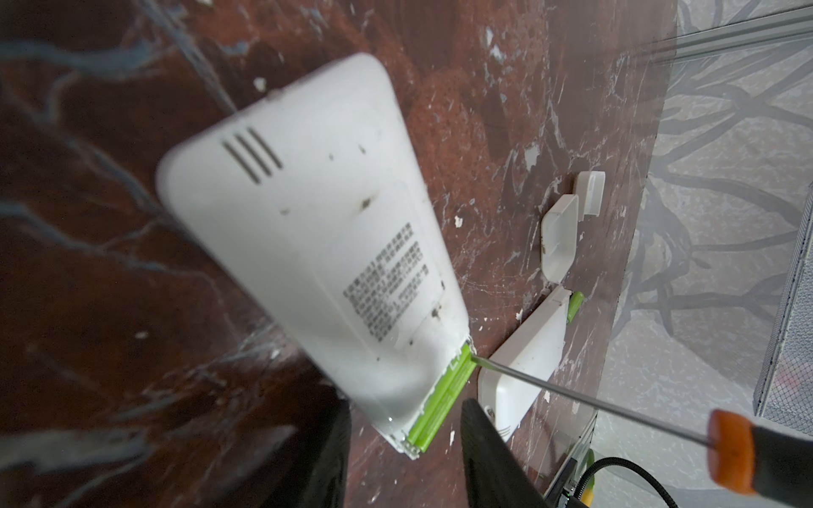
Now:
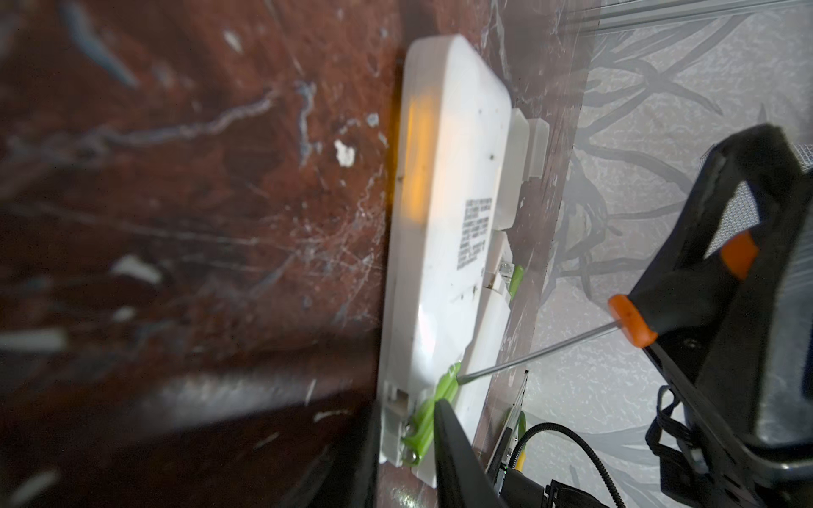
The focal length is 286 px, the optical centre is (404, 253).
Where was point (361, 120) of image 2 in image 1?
[466, 203]
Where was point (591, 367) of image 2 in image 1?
[674, 411]
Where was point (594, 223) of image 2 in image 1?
[675, 254]
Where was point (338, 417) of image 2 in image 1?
moved
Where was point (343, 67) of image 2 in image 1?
[461, 181]
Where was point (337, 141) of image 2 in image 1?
[455, 216]
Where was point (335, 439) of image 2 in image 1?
on the gripper
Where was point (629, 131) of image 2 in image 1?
[717, 158]
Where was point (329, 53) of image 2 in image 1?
[456, 177]
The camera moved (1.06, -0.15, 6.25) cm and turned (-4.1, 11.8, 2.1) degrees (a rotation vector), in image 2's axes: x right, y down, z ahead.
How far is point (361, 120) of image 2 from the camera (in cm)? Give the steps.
Same point in image 1: (466, 203)
Lens distortion: small, but non-square pixels can throw off triangulation
Depth ≈ 6.8 cm
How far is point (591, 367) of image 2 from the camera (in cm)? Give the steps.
Same point in image 1: (674, 411)
Lens distortion: small, but non-square pixels can throw off triangulation
Depth ≈ 60.9 cm
